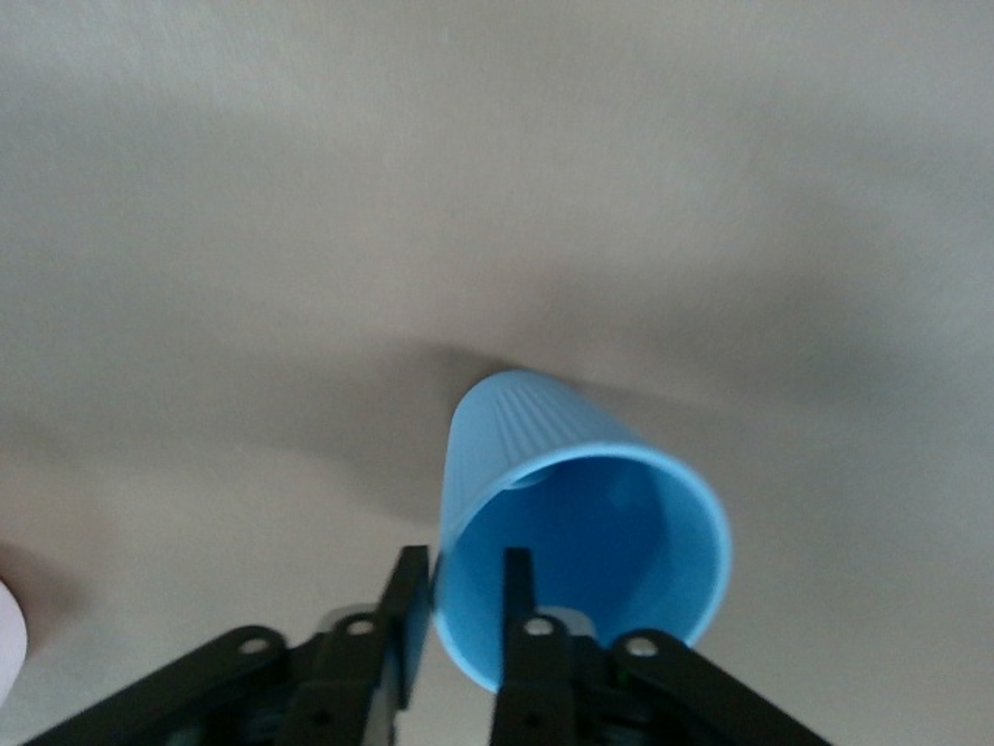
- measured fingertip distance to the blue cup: 67mm.
